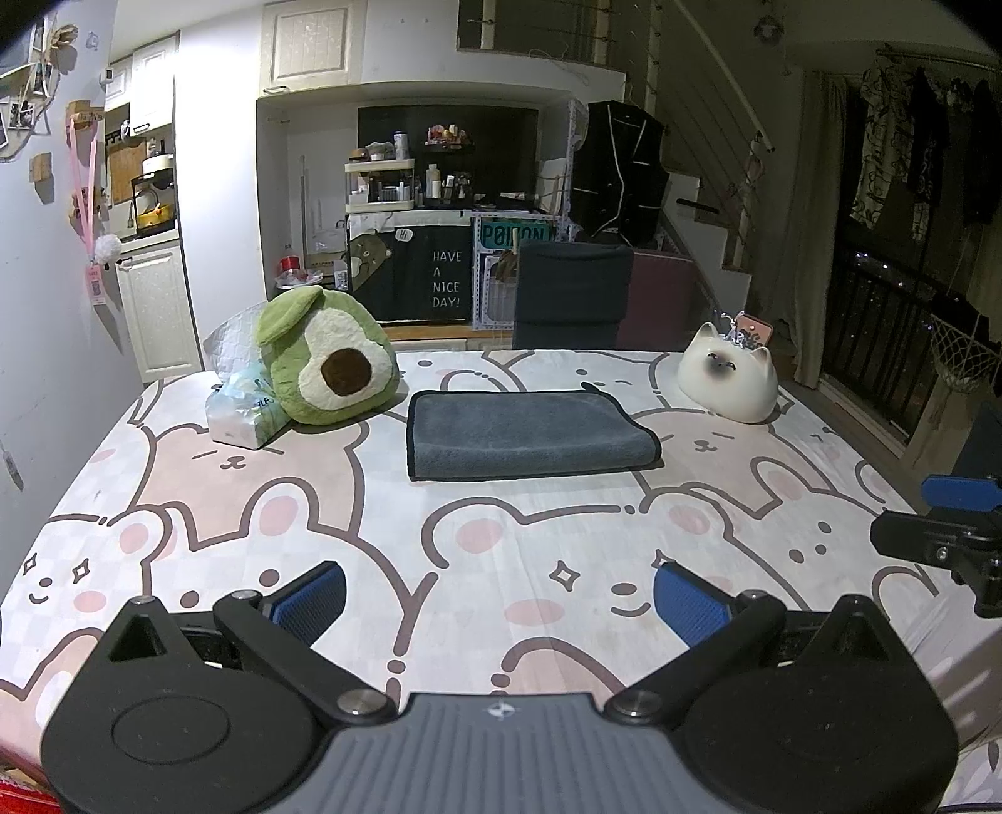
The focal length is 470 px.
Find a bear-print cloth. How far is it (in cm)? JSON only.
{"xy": [506, 586], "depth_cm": 39.8}
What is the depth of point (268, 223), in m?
1.870
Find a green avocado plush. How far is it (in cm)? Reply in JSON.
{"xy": [329, 357], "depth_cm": 55.9}
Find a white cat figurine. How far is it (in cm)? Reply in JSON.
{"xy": [736, 382], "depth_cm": 63.8}
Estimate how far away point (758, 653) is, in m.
0.076
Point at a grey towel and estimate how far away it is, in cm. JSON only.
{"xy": [461, 436], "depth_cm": 56.7}
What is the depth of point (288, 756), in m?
0.045
